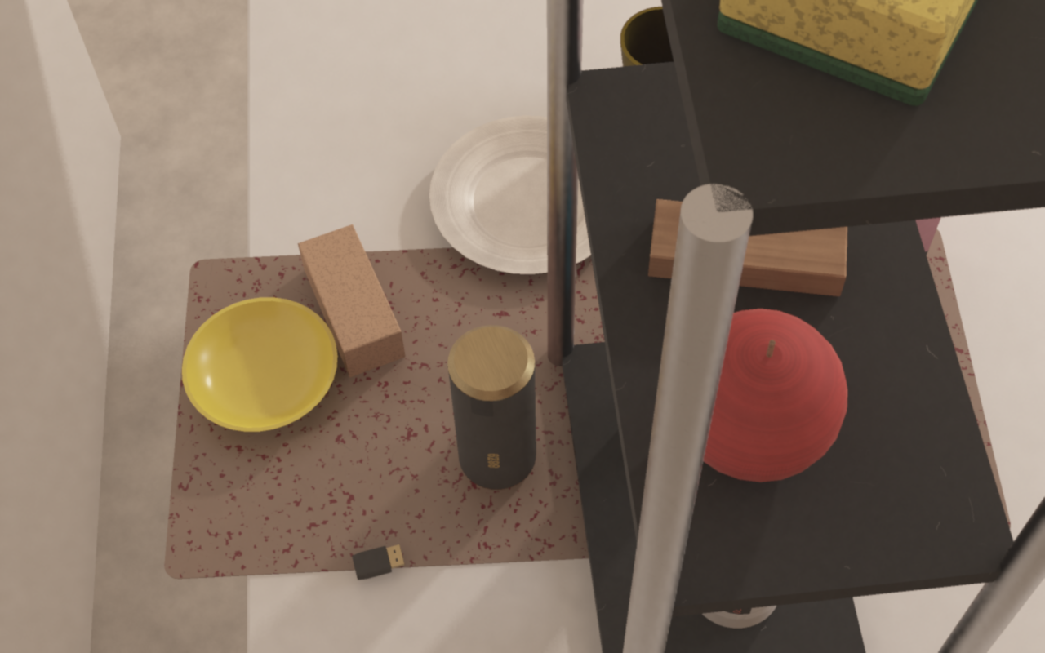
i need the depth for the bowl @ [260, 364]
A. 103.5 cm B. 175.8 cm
A.
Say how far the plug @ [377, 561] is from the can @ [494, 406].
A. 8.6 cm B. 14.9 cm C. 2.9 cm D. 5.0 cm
B.
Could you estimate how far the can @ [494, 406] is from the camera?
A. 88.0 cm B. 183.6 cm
A.
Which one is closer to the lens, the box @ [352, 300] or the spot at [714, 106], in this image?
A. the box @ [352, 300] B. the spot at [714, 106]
B.
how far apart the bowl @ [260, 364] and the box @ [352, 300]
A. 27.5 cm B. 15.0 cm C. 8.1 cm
C.
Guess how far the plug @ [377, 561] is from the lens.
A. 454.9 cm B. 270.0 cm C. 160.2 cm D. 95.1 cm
D.
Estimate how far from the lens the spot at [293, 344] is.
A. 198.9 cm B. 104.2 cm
B.
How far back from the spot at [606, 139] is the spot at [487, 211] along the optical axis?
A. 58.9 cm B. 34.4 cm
B.
